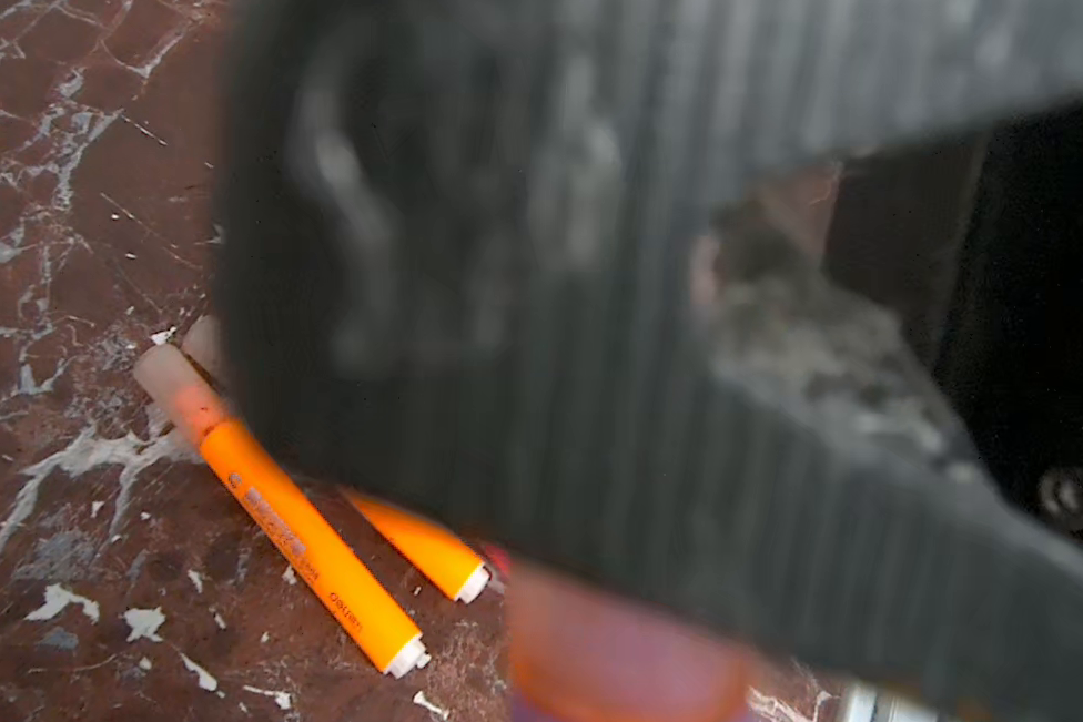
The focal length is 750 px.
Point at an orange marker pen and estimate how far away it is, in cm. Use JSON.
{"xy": [307, 539], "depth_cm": 24.4}
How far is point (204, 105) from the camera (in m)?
0.338
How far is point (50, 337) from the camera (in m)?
0.257
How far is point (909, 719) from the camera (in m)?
0.307
